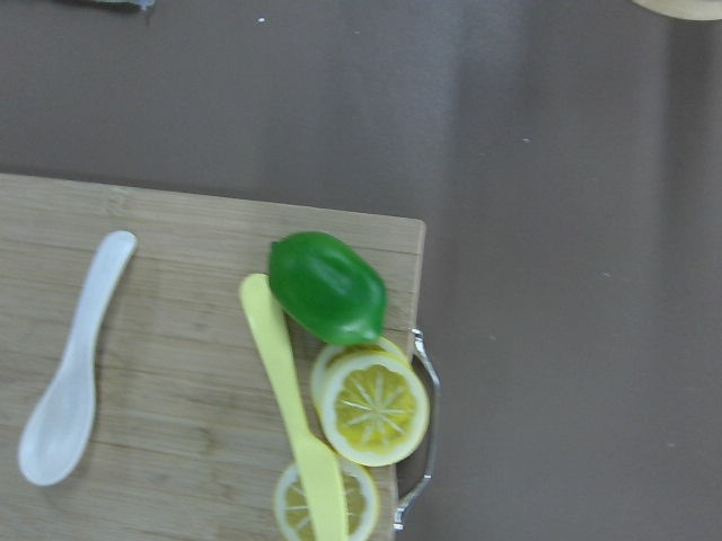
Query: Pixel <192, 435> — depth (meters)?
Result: About 0.31 meters.
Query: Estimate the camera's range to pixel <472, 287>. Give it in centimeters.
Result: About 31 centimeters.
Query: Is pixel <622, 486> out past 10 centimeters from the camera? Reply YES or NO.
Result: YES.
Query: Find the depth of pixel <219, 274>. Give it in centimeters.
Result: About 31 centimeters.
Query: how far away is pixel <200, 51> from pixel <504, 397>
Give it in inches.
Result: About 11 inches.
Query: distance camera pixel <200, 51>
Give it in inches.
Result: About 13 inches.
